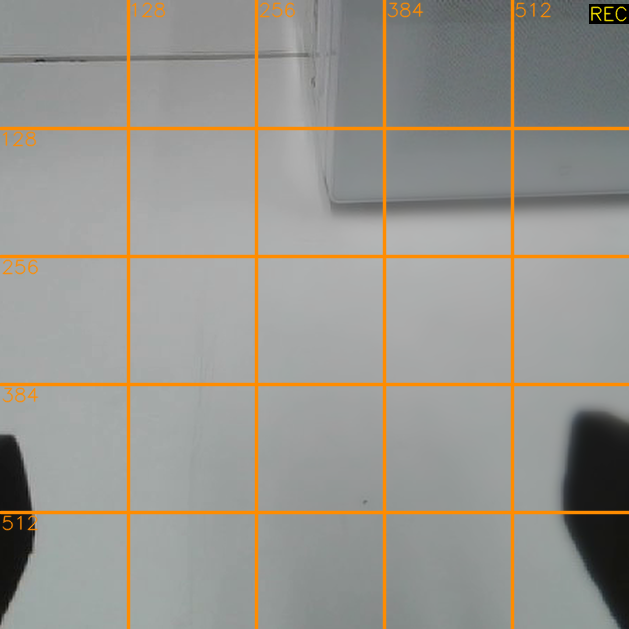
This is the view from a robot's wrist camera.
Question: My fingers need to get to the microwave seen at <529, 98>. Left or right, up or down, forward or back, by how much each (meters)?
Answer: 0.162 m to the right, then 0.036 m up, then 0.390 m forward

